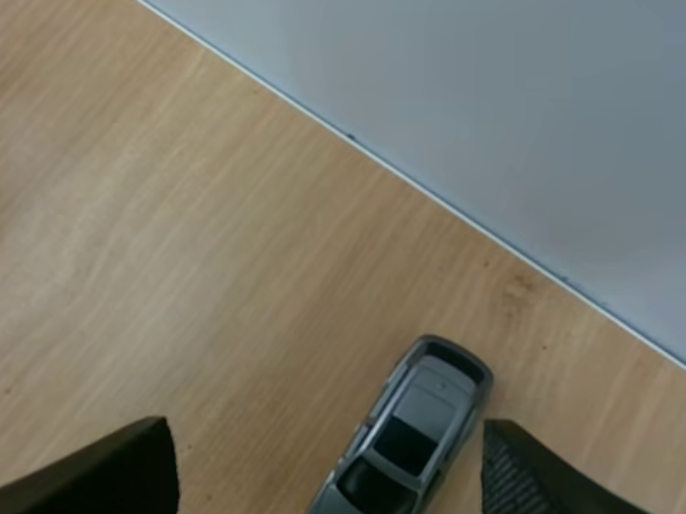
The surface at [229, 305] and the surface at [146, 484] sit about 70 mm from each other.
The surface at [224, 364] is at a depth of 163 mm.
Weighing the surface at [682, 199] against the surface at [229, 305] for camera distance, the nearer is the surface at [682, 199].
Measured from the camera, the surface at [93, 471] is 88 mm away.
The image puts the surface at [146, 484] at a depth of 104 mm.
